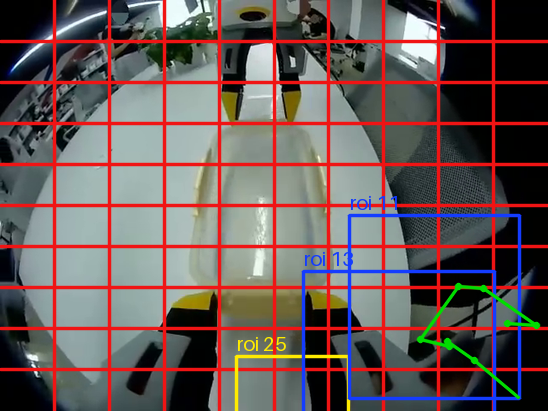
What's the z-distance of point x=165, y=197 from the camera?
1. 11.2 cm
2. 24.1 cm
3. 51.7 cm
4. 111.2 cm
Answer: 2
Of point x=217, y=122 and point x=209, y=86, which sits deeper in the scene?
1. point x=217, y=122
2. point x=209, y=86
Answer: 2
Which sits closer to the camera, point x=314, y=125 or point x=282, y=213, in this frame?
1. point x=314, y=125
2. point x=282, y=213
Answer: 2
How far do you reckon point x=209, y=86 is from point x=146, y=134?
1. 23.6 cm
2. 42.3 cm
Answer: 1
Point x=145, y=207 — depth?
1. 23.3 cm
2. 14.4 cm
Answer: 1
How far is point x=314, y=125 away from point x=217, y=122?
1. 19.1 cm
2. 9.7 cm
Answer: 1
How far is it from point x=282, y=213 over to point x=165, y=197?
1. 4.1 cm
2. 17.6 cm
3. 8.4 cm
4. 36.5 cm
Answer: 2
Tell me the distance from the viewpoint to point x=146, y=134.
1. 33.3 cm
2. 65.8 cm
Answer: 1
